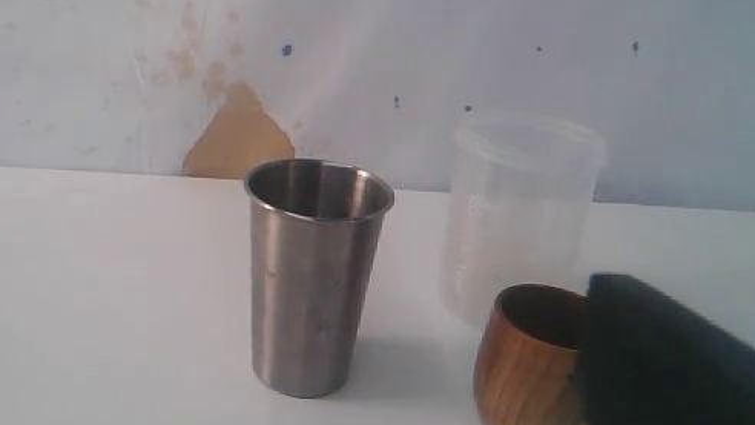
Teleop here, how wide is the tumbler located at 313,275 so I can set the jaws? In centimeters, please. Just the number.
6.8
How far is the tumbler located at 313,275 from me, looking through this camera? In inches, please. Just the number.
16.2
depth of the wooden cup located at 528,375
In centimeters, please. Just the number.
39.1
